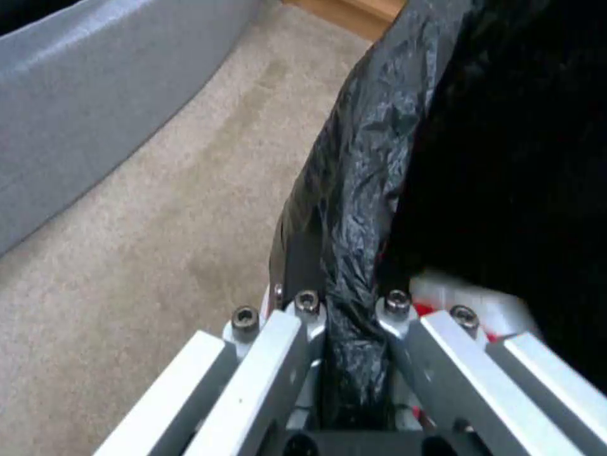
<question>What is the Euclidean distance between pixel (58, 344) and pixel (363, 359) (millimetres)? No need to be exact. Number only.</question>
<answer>440</answer>
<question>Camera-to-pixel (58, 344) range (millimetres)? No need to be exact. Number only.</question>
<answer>380</answer>
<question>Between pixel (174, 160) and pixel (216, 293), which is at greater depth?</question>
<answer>pixel (174, 160)</answer>
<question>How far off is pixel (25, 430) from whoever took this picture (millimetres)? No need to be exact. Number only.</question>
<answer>338</answer>
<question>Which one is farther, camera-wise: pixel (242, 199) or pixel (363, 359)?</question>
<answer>pixel (242, 199)</answer>
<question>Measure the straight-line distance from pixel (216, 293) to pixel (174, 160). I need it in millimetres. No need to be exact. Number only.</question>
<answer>213</answer>
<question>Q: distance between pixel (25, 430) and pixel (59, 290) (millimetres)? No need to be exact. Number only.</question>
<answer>127</answer>
